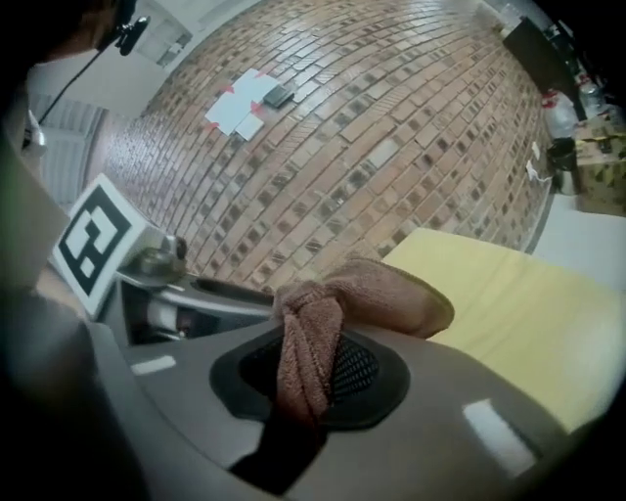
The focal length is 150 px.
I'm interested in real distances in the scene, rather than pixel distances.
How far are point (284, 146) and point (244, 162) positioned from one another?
0.160 m

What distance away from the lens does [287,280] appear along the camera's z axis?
0.542 m

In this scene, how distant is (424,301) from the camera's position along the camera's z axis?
96mm

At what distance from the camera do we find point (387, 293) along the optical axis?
9.9cm

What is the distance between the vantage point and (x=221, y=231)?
0.535 metres

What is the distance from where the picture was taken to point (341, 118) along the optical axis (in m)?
0.402

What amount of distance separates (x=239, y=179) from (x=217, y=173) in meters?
0.111

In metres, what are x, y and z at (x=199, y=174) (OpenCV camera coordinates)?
(-0.484, -0.297, 0.499)

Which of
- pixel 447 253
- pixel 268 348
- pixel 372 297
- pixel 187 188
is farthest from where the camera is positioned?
pixel 187 188

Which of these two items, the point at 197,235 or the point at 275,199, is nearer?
the point at 275,199

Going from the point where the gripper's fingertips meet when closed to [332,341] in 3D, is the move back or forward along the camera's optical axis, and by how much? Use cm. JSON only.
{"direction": "back", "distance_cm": 2.7}

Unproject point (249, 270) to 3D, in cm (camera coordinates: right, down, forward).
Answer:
(-25.2, 10.2, 55.3)

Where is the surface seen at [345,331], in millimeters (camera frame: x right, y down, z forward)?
(20, 55, 85)

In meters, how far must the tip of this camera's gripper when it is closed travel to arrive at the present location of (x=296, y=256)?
0.415

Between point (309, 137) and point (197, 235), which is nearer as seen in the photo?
point (309, 137)

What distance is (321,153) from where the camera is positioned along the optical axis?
43.7cm

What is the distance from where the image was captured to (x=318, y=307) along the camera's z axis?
0.091 m

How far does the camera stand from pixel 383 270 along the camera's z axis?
106 millimetres

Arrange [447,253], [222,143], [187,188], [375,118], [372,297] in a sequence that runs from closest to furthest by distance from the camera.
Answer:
[372,297] < [447,253] < [375,118] < [222,143] < [187,188]

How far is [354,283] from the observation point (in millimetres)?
103

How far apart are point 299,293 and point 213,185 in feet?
2.039

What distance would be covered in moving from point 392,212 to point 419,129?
326 mm

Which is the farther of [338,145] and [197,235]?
[197,235]

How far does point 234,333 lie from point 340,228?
0.444 metres

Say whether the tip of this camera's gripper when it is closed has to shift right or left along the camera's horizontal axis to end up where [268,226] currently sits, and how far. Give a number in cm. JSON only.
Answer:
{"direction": "left", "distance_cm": 15.2}

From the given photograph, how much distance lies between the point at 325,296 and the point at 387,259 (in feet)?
1.379

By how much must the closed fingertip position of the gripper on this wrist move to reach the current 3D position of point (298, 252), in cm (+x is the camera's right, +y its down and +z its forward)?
(-4.5, -2.5, 40.8)
